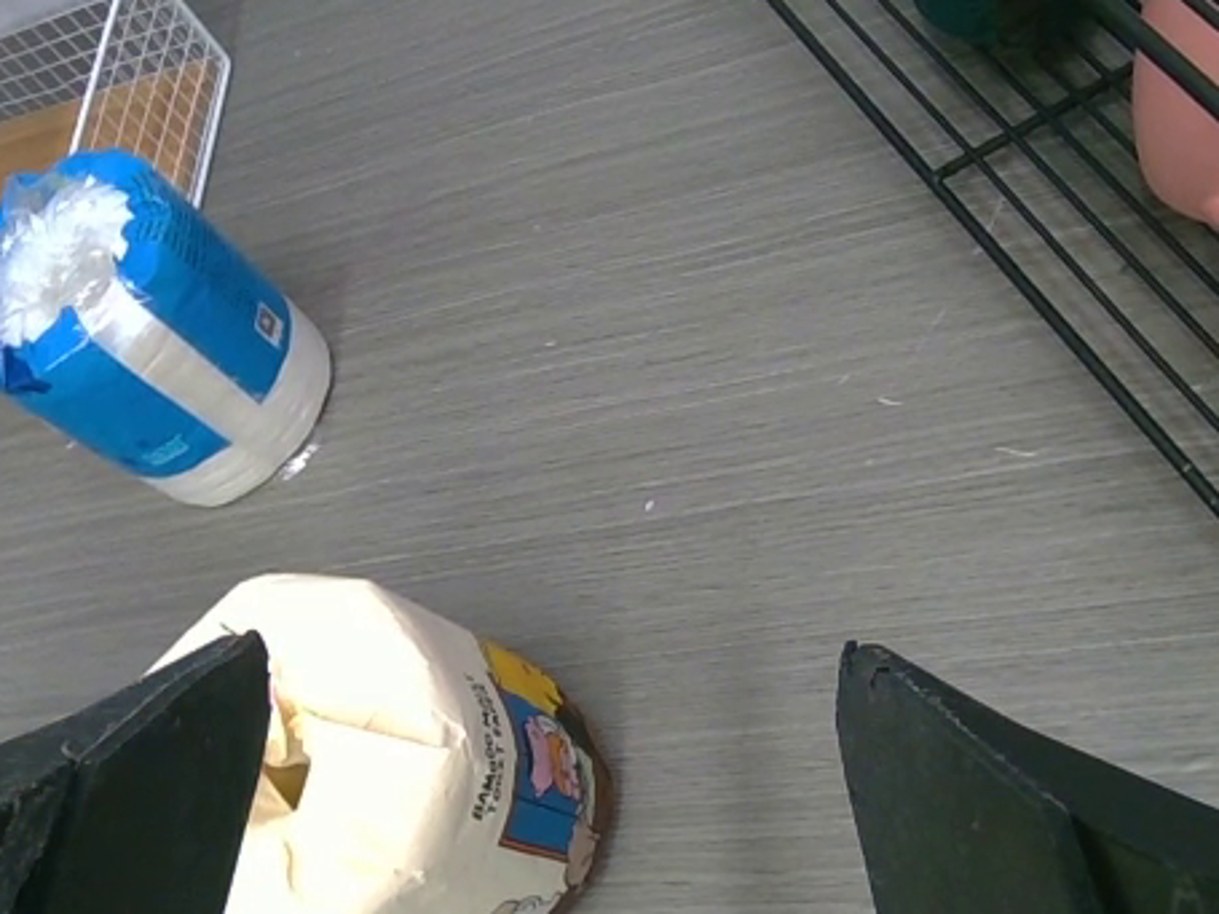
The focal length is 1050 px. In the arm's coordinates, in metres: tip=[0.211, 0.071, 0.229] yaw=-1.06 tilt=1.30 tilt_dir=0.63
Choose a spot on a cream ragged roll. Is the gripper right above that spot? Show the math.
Cream ragged roll: pixel (432, 810)
Spot straight below the gripper: (810, 851)
Gap right in the image ≈ -0.076 m
Gap up in the image ≈ 0.000 m
Image right, in the arm's axes = (cos(yaw), sin(yaw)) = (cos(-1.06), sin(-1.06)) = (0.489, -0.872)
Image up, in the arm's axes = (-sin(yaw), cos(yaw)) = (0.872, 0.489)
Move = gap right * image right + gap up * image up = -0.076 * (0.489, -0.872) + 0.000 * (0.872, 0.489) = (-0.037, 0.066) m
Goal = tip + move = (0.211, 0.071) + (-0.037, 0.066) = (0.174, 0.137) m
Distance to move = sqrt((-0.037)^2 + 0.066^2) = 0.076 m
Lined up (within 0.02 m)? 0.076 >= 0.02, so no
